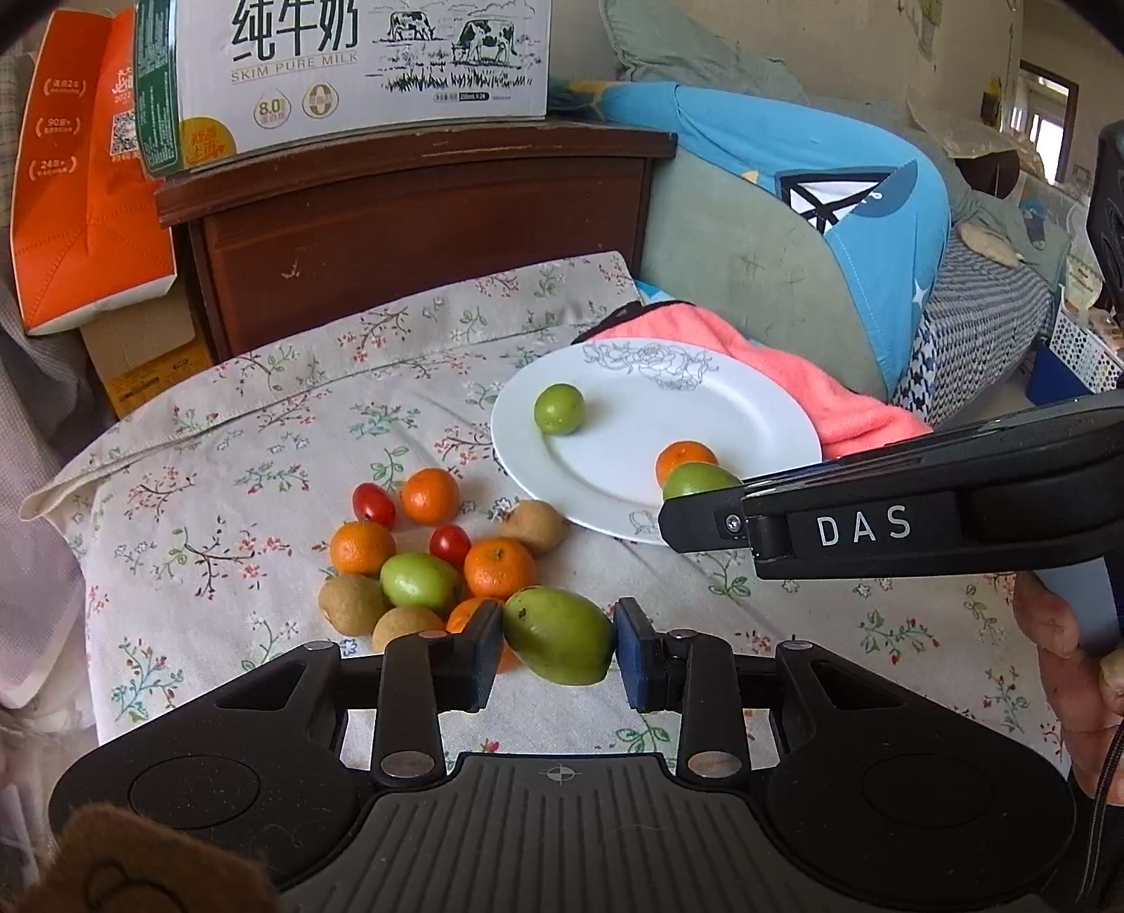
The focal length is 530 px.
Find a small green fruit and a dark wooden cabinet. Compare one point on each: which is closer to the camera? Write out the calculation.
Small green fruit: at (558, 409), depth ~ 30.1 cm
Dark wooden cabinet: at (421, 232), depth ~ 39.2 cm
Depths: 30.1 < 39.2
Closer: small green fruit
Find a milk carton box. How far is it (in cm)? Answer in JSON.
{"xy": [350, 63], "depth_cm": 29.6}
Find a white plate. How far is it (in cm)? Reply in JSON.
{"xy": [759, 421], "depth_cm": 32.8}
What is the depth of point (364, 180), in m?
0.333
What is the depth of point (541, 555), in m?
0.252
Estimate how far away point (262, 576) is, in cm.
23.1
